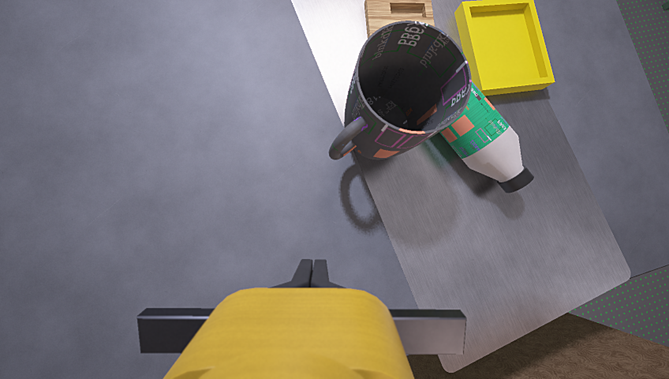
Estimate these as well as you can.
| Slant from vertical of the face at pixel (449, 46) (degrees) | 1 |
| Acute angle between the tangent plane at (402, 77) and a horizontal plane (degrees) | 86 |
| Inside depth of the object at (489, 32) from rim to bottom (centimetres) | 1 |
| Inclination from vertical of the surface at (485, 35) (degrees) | 90 |
